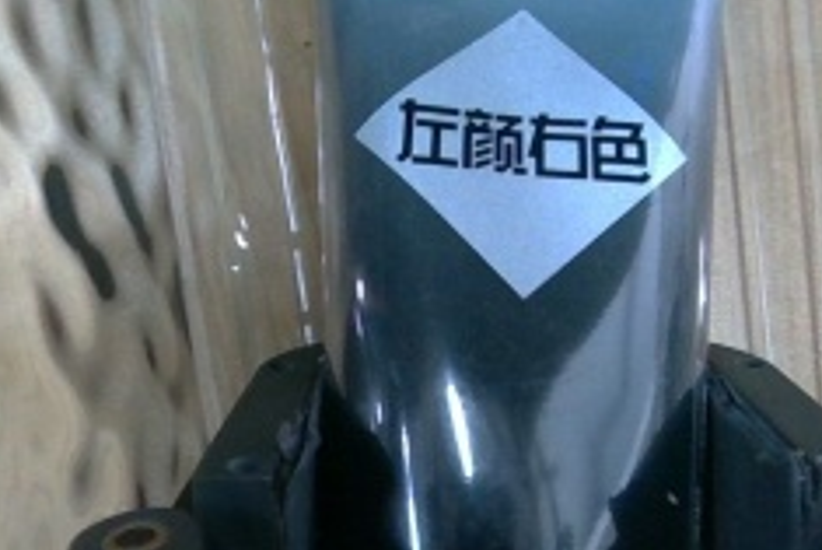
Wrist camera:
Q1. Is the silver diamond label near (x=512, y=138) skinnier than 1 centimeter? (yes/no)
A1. no

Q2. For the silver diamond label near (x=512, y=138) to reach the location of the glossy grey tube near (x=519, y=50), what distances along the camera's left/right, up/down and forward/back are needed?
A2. 0.1 centimeters to the right; 0.9 centimeters up; 0.1 centimeters forward

